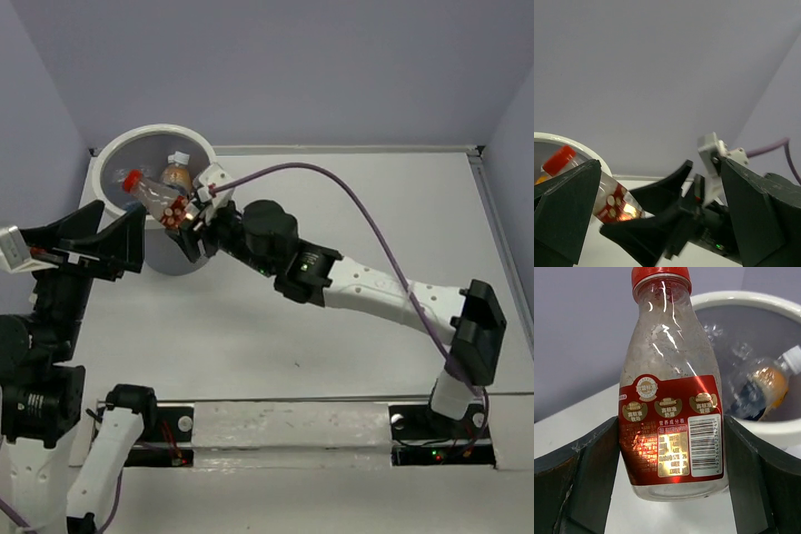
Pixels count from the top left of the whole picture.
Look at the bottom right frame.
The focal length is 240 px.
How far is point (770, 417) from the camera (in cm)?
37.3
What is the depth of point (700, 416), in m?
0.132
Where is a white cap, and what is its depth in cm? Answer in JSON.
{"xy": [796, 359], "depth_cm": 31.4}
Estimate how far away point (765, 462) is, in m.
0.076
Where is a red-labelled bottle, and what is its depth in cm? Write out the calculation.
Location: (668, 364)
Edge pixels: (620, 379), (719, 372)
Span in pixels = √((719 - 620)² + (379 - 372)²) = 99 px
Real span ≈ 5.9 cm
Depth = focal length · real span / span in pixels = 240 · 5.9 / 99 = 14.3 cm
